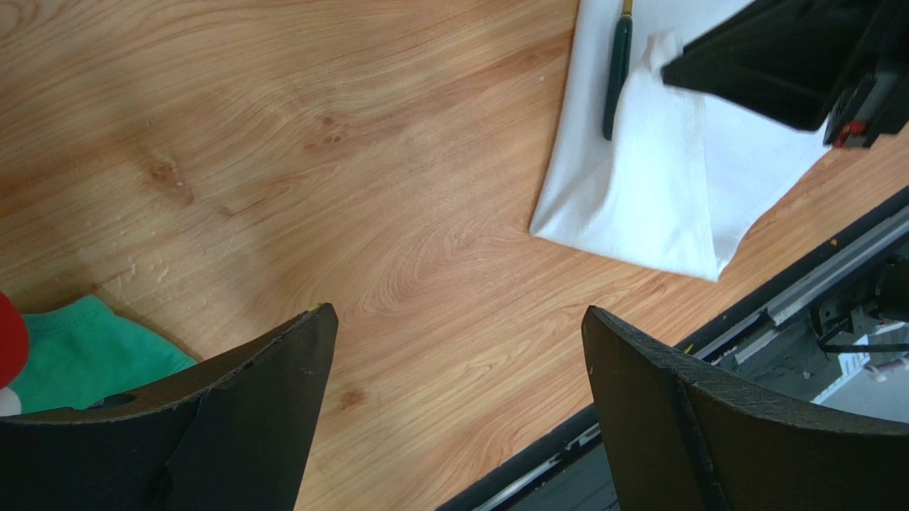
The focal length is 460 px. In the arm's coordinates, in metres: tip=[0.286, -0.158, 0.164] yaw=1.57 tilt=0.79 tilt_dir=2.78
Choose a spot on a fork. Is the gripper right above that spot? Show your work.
Fork: at (617, 74)
Spot straight below the gripper: (378, 256)
Gap right in the image ≈ 0.169 m
Gap up in the image ≈ 0.125 m
Image right, in the arm's axes = (cos(yaw), sin(yaw)) = (cos(1.57), sin(1.57)) = (0.001, 1.000)
Image up, in the arm's axes = (-sin(yaw), cos(yaw)) = (-1.000, 0.001)
Move = gap right × image right + gap up × image up = 0.169 × (0.001, 1.000) + 0.125 × (-1.000, 0.001) = (-0.125, 0.169) m
New position = tip + move = (0.286, -0.158) + (-0.125, 0.169) = (0.161, 0.011) m
Length of the move = √((-0.125)² + 0.169²) = 0.210 m
Lined up (within 0.02 m)? 0.210 ≥ 0.02, so no
